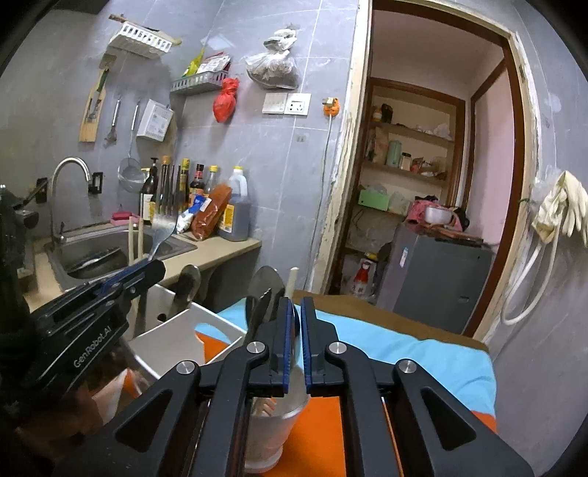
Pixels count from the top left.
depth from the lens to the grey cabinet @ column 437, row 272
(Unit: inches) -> I'd estimate 36.5 in.
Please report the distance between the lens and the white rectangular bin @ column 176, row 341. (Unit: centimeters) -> Depth: 16.5 cm.
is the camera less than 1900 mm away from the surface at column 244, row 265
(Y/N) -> Y.
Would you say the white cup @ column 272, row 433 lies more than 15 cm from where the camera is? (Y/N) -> N.
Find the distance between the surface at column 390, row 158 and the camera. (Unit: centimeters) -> The depth is 171.2 cm.
